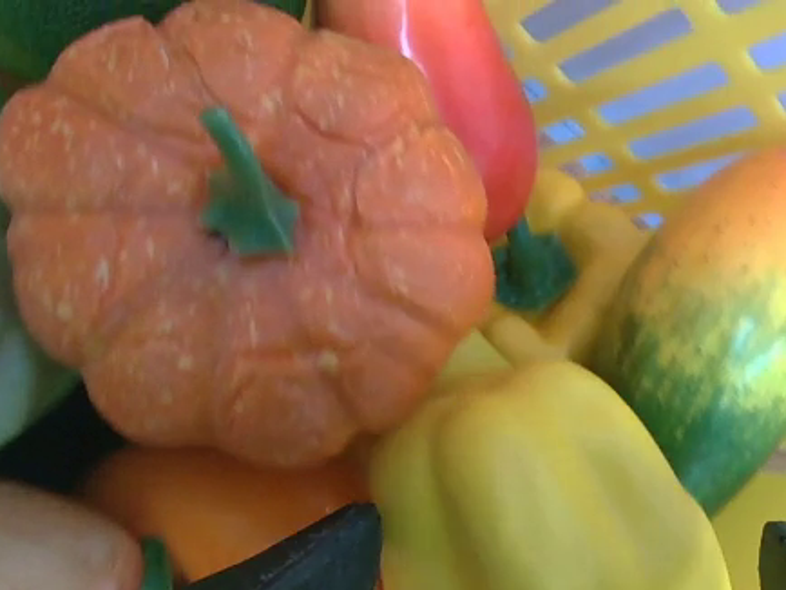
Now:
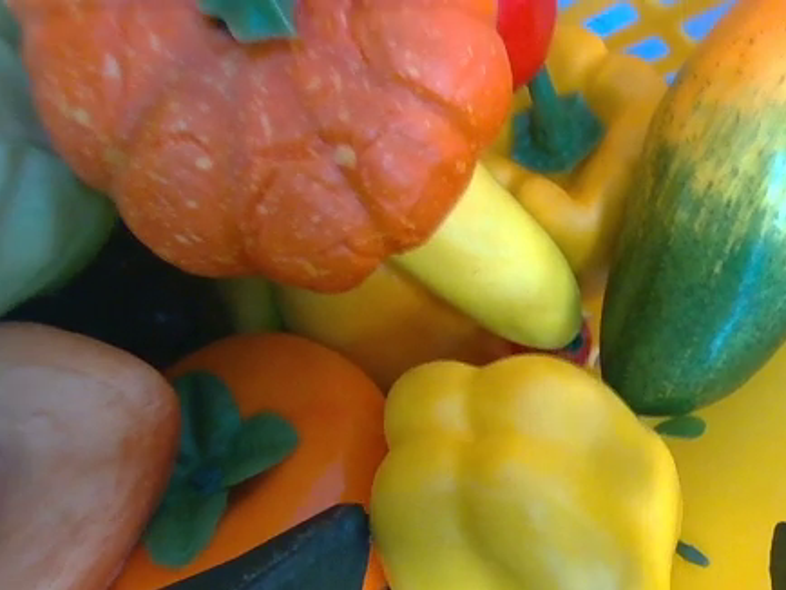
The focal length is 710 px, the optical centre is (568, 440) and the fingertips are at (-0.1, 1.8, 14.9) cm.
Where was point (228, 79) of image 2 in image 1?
[220, 286]
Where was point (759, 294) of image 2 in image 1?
[718, 456]
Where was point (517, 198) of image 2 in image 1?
[487, 338]
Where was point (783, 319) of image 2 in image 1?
[741, 476]
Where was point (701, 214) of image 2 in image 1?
[665, 384]
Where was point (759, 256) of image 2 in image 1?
[719, 424]
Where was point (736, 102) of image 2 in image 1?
[701, 287]
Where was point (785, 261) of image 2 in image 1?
[743, 429]
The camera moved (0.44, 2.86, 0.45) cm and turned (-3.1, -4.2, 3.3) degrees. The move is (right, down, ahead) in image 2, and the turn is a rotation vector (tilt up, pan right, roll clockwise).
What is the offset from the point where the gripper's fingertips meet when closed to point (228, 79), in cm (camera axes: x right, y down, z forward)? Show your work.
Match in image 1: (220, 286)
Lens distortion: small
Corrected for the turn = (220, 286) rotated by (3.1, 4.2, -3.3) degrees = (270, 270)
Parallax in y = 270 - 79 = 191 px
Pixels from centre = 270 - 440 = -170 px
Depth = (focal length * move down - pixels from centre * move ahead) / parallax = (710 * 2.86 - (-170) * 0.45) / 191 = (2030.6 - (-76.5)) / 191 = 2107.1 / 191 = 11.0 cm
Right of the camera: about -5.4 cm
Down from the camera: about -5.7 cm
From the fingertips = (right, down, depth) - fingertips = (-5.4, -5.7, 11.0) - (-0.1, 1.8, 14.9) = (-5.3, -7.5, -3.9) cm
Would closing now pinch that exact spot? no
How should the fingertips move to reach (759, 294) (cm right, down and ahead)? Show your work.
Match in image 1: (718, 456)
Lens distortion: small
Corrected for the turn = (718, 456) rotated by (3.1, 4.2, -3.3) degrees = (773, 407)
Parallax in y = 407 - 294 = 113 px
Pixels from centre = 407 - 440 = -33 px
Depth = (focal length * move down - pixels from centre * move ahead) / parallax = (710 * 2.86 - (-33) * 0.45) / 113 = (2030.6 - (-14.85)) / 113 = 2045.45 / 113 = 18.1 cm
Right of the camera = (x - centre x) * depth / focal length = (759 - 568) * 18.1 / 710 = 4.9 cm
Down from the camera = (y - centre y) * depth / focal length = (294 - 440) * 18.1 / 710 = -3.7 cm
From the fingertips = (right, down, depth) - fingertips = (4.9, -3.7, 18.1) - (-0.1, 1.8, 14.9) = (5.0, -5.5, 3.2) cm
Would closing now pinch that exact spot? no
